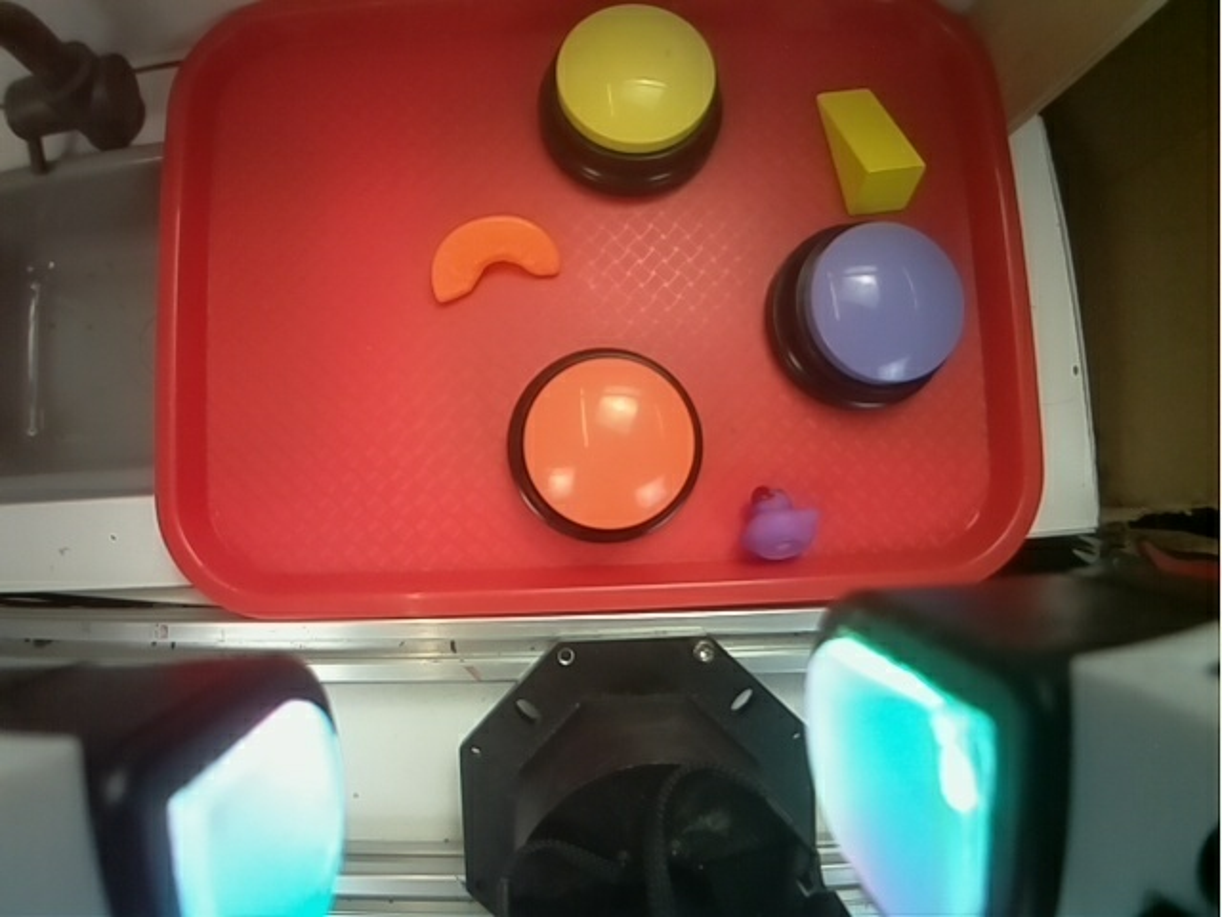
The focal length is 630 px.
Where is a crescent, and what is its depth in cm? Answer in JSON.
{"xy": [493, 256], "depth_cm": 28.9}
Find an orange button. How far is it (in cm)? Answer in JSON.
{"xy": [606, 446], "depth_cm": 26.4}
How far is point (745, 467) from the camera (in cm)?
29.5
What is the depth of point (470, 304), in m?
0.296
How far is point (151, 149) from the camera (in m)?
0.304
